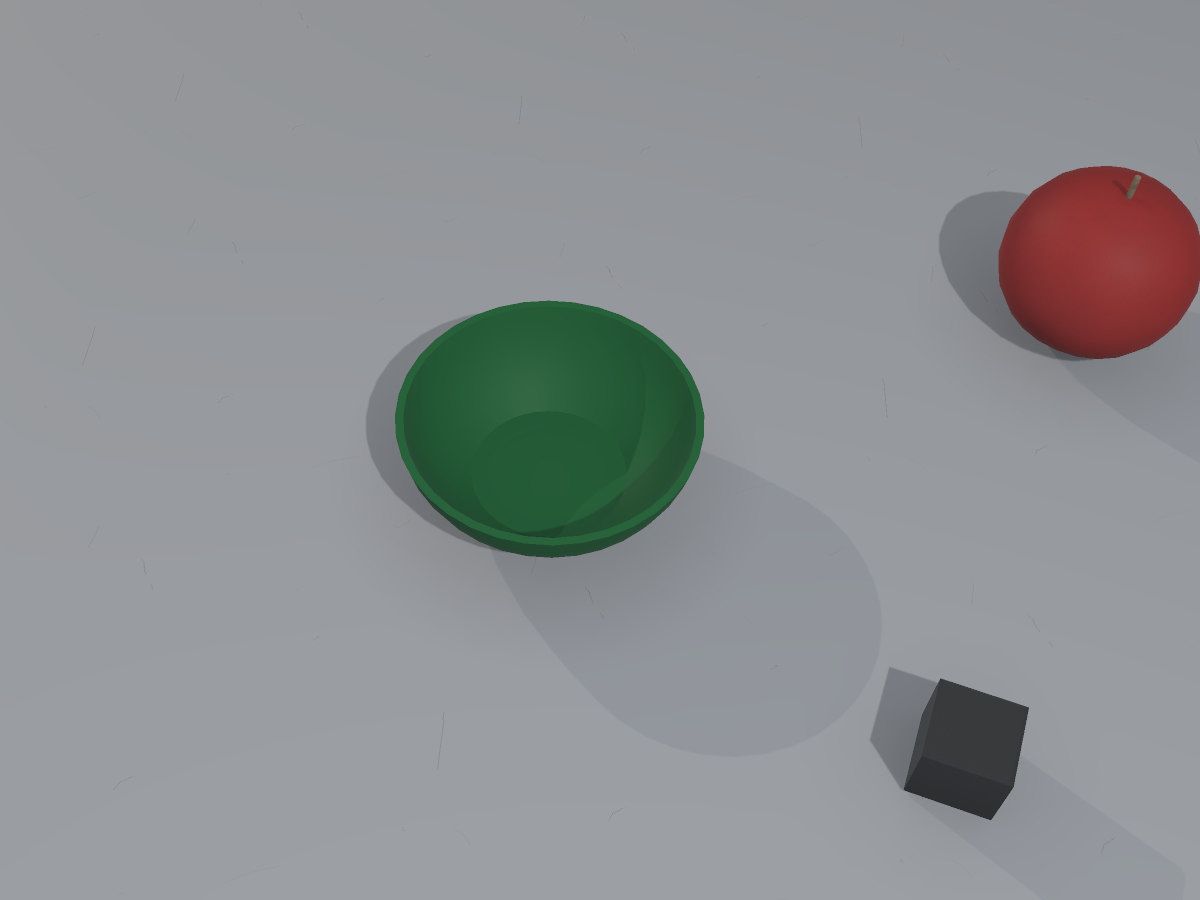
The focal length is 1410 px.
depth of the bowl at pixel column 549, row 427
In centimeters, please. Digits only.
Answer: 55.0
Determine whether the block at pixel column 967, row 749 is located at a distance greater than 32 cm from the camera. True or false?
Answer: True
What depth would a depth sensor at the camera report for the spot at column 539, row 368? In centimeters, please. Digits only.
Answer: 55.3
